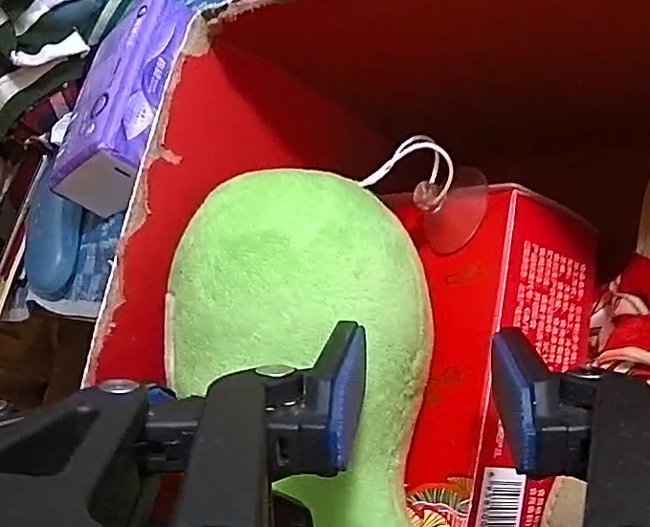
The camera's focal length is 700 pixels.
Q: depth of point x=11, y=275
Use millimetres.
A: 666 mm
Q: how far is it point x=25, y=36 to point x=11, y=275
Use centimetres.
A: 23.2 cm
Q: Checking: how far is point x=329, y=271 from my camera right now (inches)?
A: 6.7 in
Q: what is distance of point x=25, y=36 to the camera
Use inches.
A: 22.9 in
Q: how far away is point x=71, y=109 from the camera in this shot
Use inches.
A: 25.1 in
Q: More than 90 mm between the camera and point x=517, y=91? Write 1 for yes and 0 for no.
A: 1
